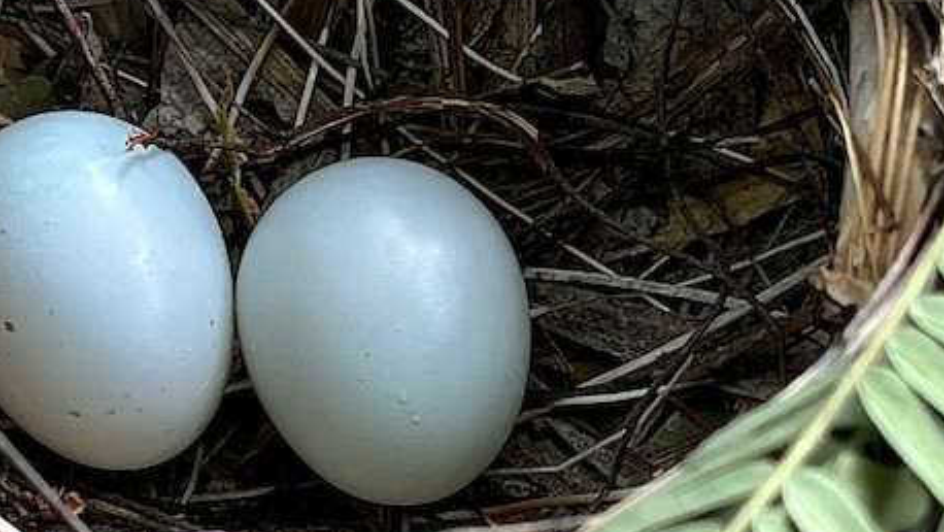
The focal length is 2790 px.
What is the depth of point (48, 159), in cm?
22.6
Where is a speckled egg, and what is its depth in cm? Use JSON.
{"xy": [87, 287], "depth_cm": 22.4}
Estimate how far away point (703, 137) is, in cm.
23.4
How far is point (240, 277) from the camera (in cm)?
23.6
